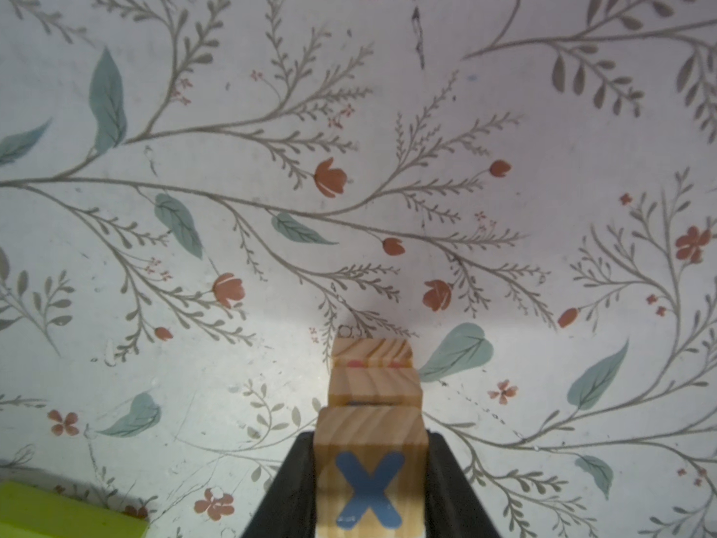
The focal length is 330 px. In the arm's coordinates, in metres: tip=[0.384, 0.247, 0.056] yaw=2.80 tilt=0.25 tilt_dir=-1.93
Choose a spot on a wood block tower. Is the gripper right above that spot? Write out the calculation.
Wood block tower: at (369, 440)
Where the gripper would land: (367, 453)
Error right in the picture ~ 0.000 m
Error up in the picture ~ 0.012 m
Picture right, in the arm's axes = (cos(yaw), sin(yaw)) = (cos(2.80), sin(2.80)) = (-0.942, 0.335)
Picture up, in the arm's axes = (-sin(yaw), cos(yaw)) = (-0.335, -0.942)
Move = error right * picture right + error up * picture up = 0.000 * (-0.942, 0.335) + 0.012 * (-0.335, -0.942) = (-0.004, -0.011) m
New position = tip + move = (0.384, 0.247) + (-0.004, -0.011) = (0.380, 0.236) m
Length of the move = sqrt((-0.004)**2 + (-0.011)**2) = 0.012 m
Lined up (within 0.02 m)? 0.012 < 0.02, so yes
